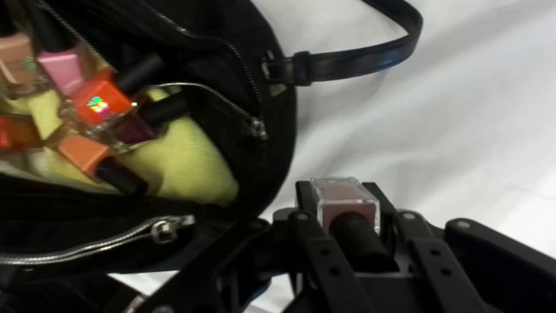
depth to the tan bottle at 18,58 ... 21.6 cm
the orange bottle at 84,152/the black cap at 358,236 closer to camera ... the black cap
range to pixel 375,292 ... 8.9 cm
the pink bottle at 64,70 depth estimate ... 21.8 cm
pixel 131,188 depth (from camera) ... 23.4 cm
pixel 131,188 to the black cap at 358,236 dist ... 17.9 cm
